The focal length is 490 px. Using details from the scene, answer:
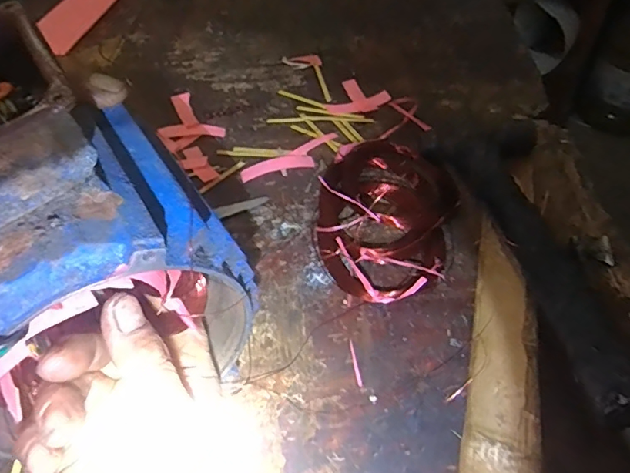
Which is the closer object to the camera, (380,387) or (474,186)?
(380,387)

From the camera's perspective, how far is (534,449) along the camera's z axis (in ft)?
0.910

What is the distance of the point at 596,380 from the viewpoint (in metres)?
0.266

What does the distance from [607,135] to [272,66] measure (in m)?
1.319

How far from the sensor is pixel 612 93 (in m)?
1.415

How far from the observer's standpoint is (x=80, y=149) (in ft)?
0.672

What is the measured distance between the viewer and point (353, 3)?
694mm

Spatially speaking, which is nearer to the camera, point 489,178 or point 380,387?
point 380,387

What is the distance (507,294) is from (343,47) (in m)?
0.397

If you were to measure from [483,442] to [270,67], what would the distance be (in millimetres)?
474

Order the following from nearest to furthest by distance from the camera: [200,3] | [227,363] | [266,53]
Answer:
[227,363], [266,53], [200,3]

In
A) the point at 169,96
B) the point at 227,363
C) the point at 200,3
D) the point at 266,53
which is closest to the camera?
the point at 227,363

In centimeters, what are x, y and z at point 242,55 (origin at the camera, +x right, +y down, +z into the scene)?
(-9.1, -22.6, 61.4)

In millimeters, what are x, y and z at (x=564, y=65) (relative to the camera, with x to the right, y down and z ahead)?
(716, -489, 1412)

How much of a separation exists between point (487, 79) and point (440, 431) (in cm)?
41.0

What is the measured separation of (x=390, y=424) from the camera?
30.6 cm

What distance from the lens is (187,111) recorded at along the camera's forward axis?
53.3 centimetres

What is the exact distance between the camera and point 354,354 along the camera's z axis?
1.111 ft

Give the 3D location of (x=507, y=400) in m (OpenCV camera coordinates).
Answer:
(0.117, 0.099, 0.300)

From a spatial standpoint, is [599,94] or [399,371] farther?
[599,94]

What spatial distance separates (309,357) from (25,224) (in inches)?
7.77

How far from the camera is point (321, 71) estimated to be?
584 millimetres

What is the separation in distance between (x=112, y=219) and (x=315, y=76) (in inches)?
16.22
